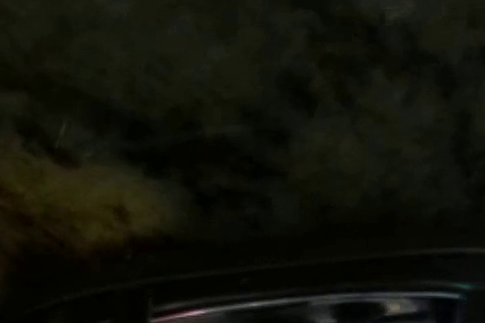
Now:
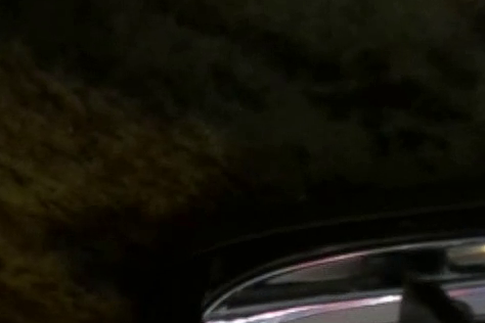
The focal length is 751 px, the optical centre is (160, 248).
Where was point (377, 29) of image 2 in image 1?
[182, 86]
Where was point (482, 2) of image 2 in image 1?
[284, 60]
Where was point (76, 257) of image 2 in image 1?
out of view
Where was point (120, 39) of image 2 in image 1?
out of view
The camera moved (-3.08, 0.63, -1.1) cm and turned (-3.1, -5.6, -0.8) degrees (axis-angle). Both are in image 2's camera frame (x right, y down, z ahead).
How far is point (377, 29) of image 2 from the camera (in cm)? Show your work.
Match in image 1: (182, 86)
Lens distortion: small
Without the rotation = (182, 86) rotated by (3.1, 5.6, 0.8) degrees = (259, 42)
Parallax in x = 259 - 377 = -118 px
Pixels from centre = 259 - 160 = 99 px
Depth = (focal length * move right - pixels from centre * move ahead) / parallax = (751 * (-3.08) - 99 * (-1.1)) / (-118) = (-2313.08 - (-108.9)) / (-118) = -2204.18 / (-118) = 18.7 cm
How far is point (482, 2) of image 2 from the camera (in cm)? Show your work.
Match in image 1: (284, 60)
Lens distortion: small
Without the rotation = (284, 60) rotated by (3.1, 5.6, 0.8) degrees = (366, 14)
Parallax in x = 366 - 482 = -116 px
Pixels from centre = 366 - 160 = 206 px
Depth = (focal length * move right - pixels from centre * move ahead) / parallax = (751 * (-3.08) - 206 * (-1.1)) / (-116) = (-2313.08 - (-226.6)) / (-116) = -2086.48 / (-116) = 18.0 cm
